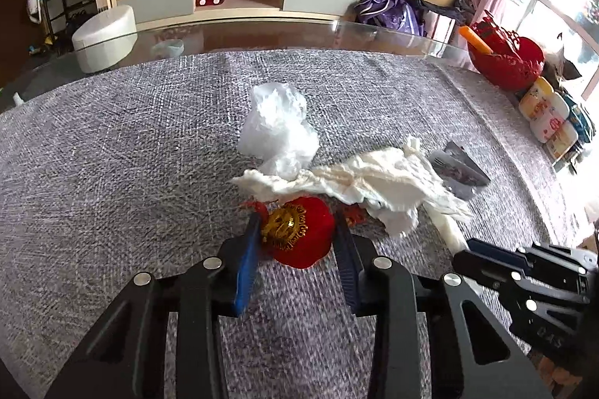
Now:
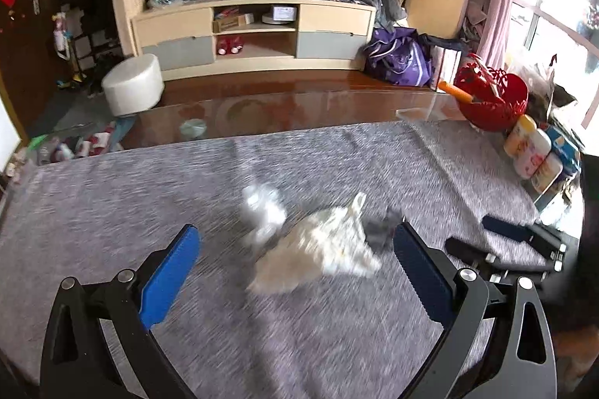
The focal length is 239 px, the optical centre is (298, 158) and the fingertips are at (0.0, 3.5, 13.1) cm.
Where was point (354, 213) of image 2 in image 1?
[415, 152]
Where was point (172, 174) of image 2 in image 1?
[133, 99]
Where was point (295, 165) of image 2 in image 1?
[312, 85]
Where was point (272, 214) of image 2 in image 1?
[297, 137]
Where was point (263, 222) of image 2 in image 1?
[284, 148]
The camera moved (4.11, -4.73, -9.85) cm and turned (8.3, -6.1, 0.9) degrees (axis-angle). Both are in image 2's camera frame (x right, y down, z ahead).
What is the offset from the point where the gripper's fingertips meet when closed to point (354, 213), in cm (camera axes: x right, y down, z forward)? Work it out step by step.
Same point in image 1: (415, 152)
Lens distortion: small
Without the rotation = (415, 152) rotated by (-8.3, 6.1, -0.9) degrees = (450, 185)
Disparity in x = 450 - 354 = 96 px
Pixels from centre = 450 - 298 = 152 px
Depth = (focal length * move right - pixels from centre * move ahead) / disparity = (239 * 4.11 - 152 * (-9.85)) / 96 = (982.29 - (-1497.2)) / 96 = 2479.49 / 96 = 25.8 cm
Right of the camera: about 6.2 cm
Down from the camera: about 6.1 cm
Offset = (right, down, depth) - fingertips = (6.2, 6.1, 25.8) - (0.0, 3.5, 13.1) = (6.2, 2.6, 12.7) cm
If I closed now, would that point be between the fingertips? no
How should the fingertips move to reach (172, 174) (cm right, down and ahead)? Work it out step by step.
Same point in image 1: (133, 99)
Lens distortion: too large to triangulate
Depth: about 29.6 cm
Right of the camera: about -17.4 cm
Down from the camera: about 2.2 cm
Offset = (right, down, depth) - fingertips = (-17.4, 2.2, 29.6) - (0.0, 3.5, 13.1) = (-17.4, -1.3, 16.5) cm
If I closed now, would that point be between the fingertips? no
